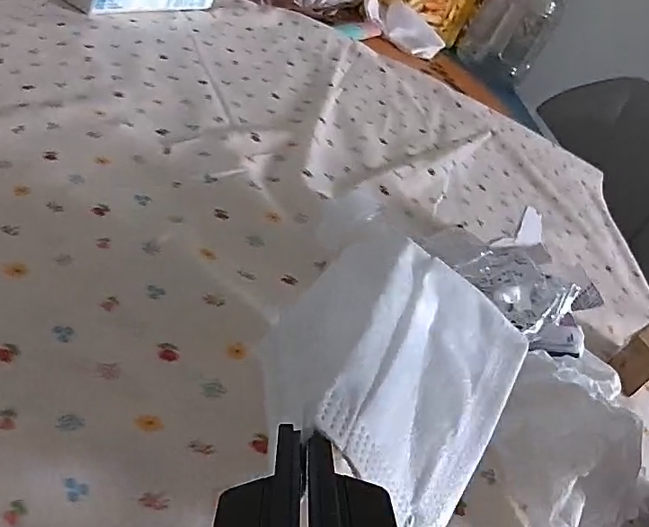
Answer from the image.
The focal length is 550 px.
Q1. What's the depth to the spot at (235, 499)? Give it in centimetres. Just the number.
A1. 9.2

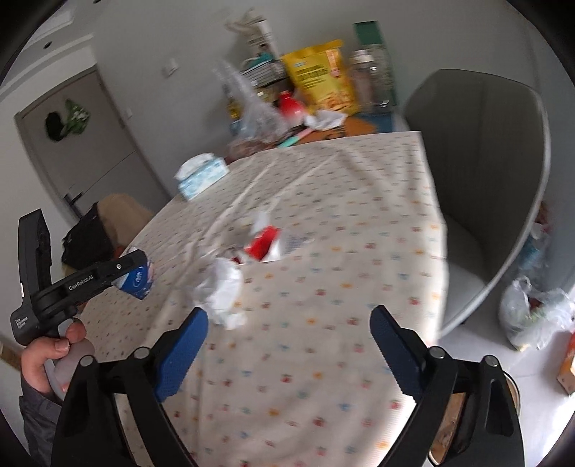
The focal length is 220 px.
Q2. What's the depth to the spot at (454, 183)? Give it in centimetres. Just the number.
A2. 49.4

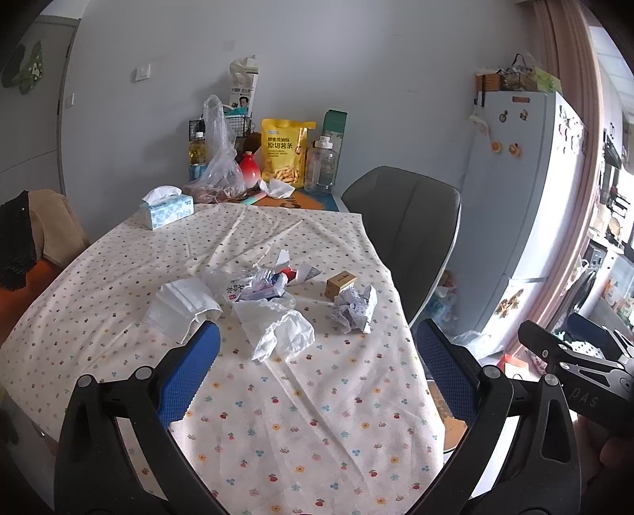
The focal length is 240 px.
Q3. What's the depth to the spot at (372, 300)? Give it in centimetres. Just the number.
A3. 31.6

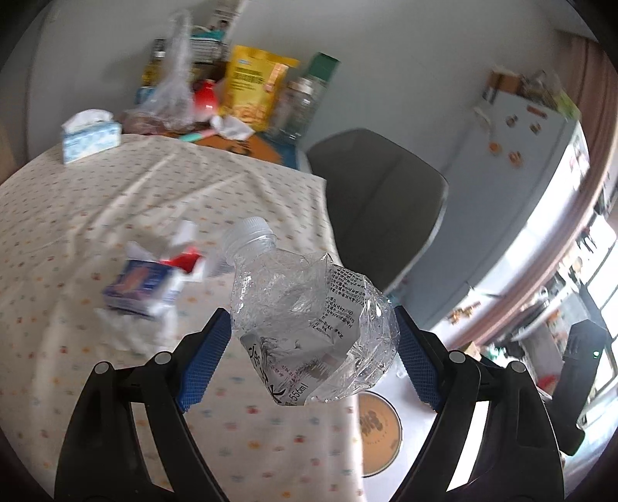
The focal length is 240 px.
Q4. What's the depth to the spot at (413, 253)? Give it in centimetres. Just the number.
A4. 56.1

